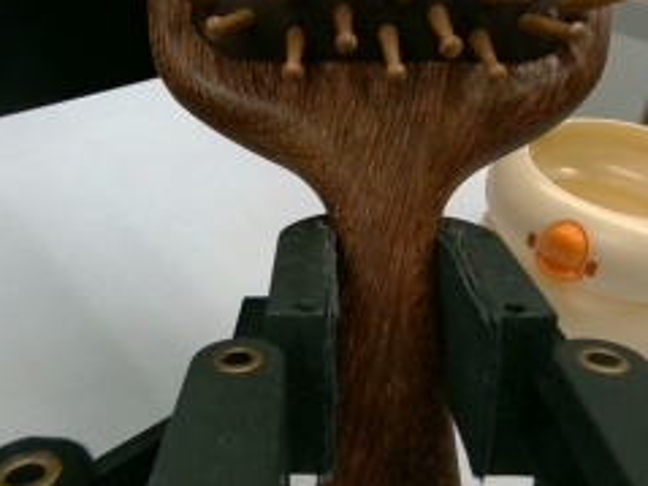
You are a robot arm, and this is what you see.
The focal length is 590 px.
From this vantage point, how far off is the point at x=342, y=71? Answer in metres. ~0.088 m
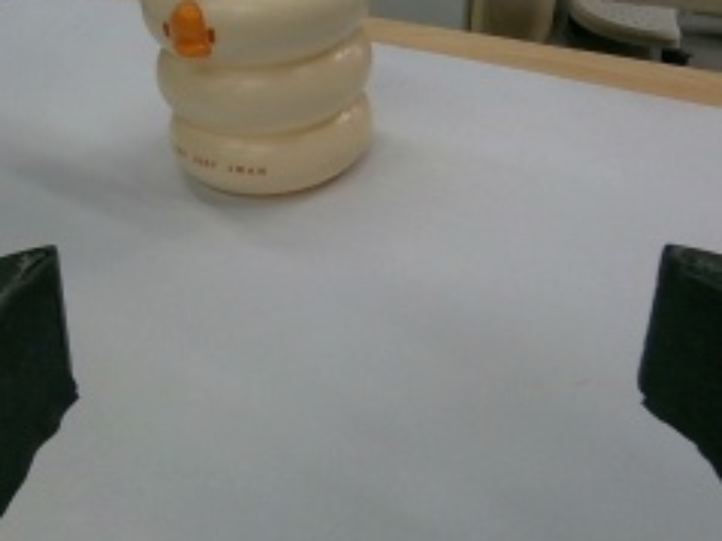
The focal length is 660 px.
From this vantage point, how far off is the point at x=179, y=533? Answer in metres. ~0.185 m
